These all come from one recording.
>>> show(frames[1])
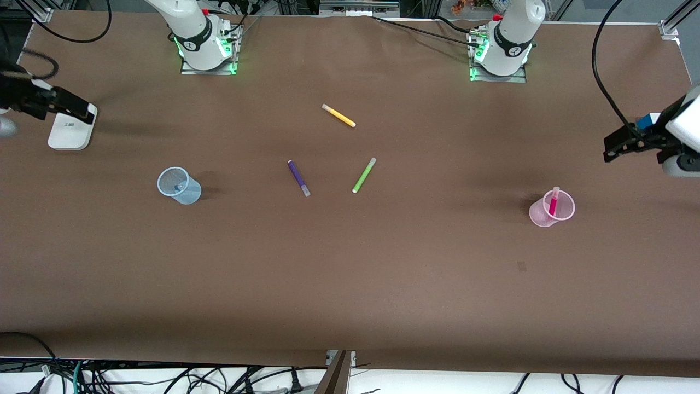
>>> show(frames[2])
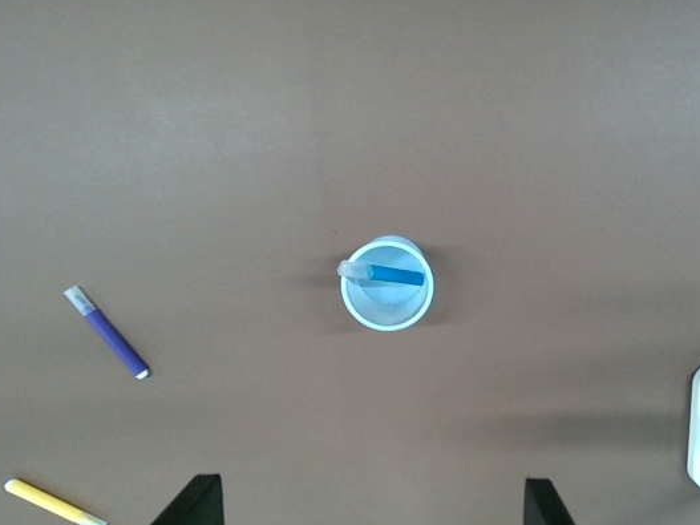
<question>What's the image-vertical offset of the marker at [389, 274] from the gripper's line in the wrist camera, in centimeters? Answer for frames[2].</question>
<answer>Up 4.6 cm.</answer>
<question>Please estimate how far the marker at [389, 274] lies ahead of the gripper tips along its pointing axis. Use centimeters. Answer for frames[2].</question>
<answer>Roughly 38.4 cm.</answer>
